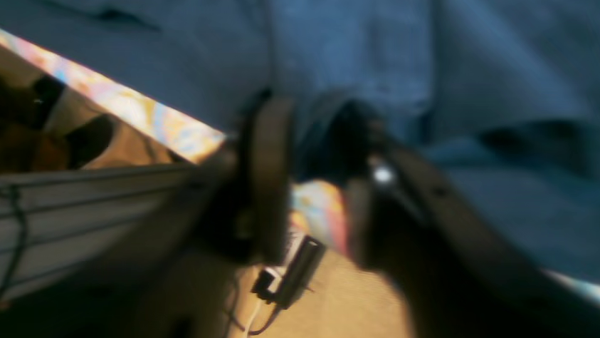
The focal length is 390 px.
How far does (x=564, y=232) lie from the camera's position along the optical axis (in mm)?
128

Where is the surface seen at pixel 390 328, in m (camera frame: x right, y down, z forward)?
(0.214, 0.374, 0.926)

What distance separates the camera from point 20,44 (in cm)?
25.3

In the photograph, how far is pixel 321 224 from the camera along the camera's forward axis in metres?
0.19

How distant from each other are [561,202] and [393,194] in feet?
0.26

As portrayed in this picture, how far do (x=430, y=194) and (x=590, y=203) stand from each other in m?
0.09

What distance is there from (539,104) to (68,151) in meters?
1.37

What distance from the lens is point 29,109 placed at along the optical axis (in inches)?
48.87

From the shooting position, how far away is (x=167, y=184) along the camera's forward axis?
0.39 m

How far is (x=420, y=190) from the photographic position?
0.08m

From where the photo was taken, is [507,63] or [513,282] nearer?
[513,282]

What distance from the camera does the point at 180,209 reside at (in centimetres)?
7.8

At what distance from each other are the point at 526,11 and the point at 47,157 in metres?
1.33

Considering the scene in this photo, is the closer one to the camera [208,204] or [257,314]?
[208,204]

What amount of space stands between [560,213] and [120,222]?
29.3 centimetres

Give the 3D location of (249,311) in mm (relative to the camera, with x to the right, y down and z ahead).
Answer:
(-135, 381, 1070)

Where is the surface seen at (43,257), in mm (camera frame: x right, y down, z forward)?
(-167, 58, 261)

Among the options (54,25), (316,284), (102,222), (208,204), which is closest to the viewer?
(208,204)

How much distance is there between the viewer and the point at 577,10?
114 millimetres

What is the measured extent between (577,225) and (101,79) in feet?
0.81

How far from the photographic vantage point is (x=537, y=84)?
11.6 centimetres

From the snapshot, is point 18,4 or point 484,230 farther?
point 18,4

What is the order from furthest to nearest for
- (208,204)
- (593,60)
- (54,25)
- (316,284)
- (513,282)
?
(316,284) → (54,25) → (593,60) → (208,204) → (513,282)
